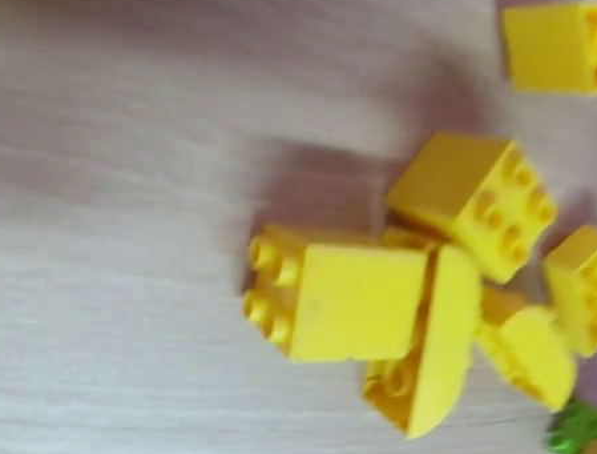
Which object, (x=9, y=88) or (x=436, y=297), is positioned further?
(x=436, y=297)

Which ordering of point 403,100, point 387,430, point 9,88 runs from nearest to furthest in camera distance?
point 9,88
point 403,100
point 387,430

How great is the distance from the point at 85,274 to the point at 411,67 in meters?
0.12

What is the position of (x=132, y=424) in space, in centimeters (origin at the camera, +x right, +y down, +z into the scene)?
(-5.2, 6.0, 16.1)

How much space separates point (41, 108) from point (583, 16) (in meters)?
0.16

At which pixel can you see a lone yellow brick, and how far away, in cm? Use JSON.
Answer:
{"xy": [569, 47], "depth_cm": 16.2}

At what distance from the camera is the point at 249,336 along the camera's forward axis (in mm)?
173

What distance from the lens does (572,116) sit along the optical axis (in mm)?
217

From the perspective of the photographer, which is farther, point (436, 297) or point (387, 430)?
point (387, 430)

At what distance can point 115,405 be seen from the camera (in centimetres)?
15.8

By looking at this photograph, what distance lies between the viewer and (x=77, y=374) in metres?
0.15

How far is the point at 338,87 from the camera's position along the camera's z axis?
0.17 metres

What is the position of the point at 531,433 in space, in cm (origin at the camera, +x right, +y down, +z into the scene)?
(11.7, 10.1, 24.8)

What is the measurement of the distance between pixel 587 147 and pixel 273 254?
0.16 meters

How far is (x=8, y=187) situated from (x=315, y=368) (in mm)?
114

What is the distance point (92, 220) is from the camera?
0.480 ft

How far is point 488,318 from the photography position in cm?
18.2

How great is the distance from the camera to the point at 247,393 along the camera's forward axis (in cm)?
17.7
